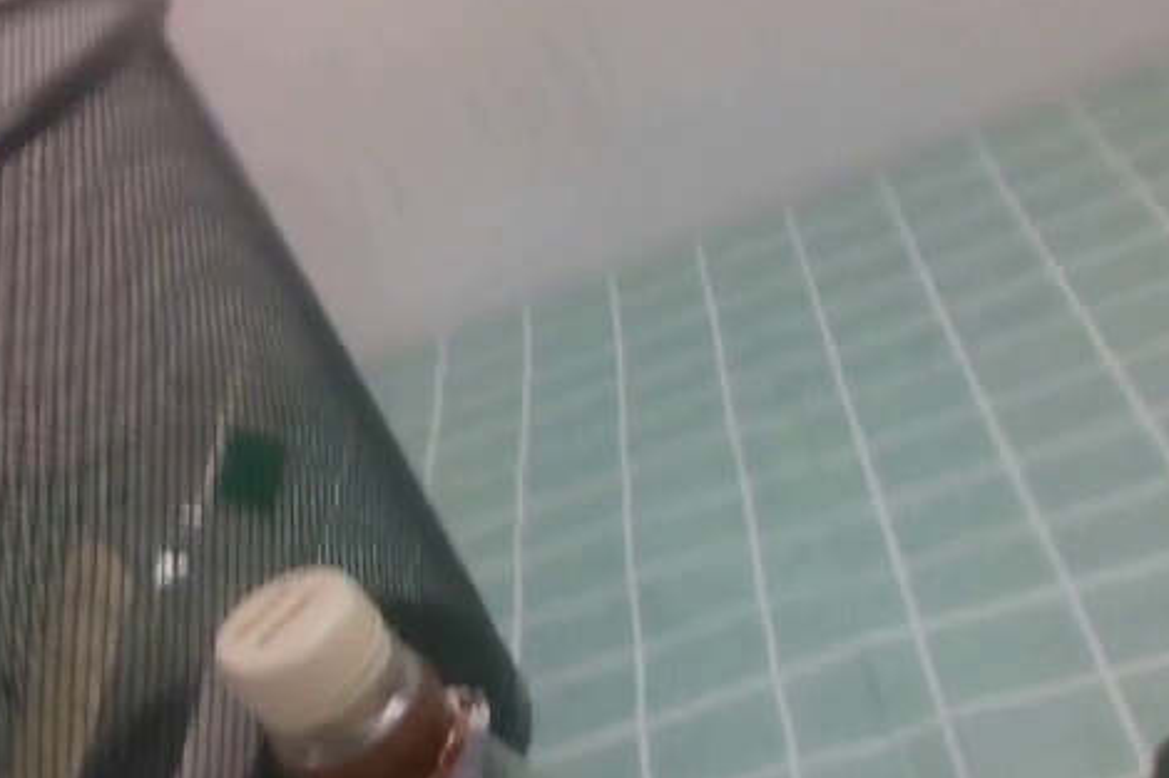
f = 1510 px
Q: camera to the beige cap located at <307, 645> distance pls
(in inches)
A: I'd say 12.5 inches.
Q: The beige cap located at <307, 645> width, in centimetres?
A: Approximately 3.4 centimetres.
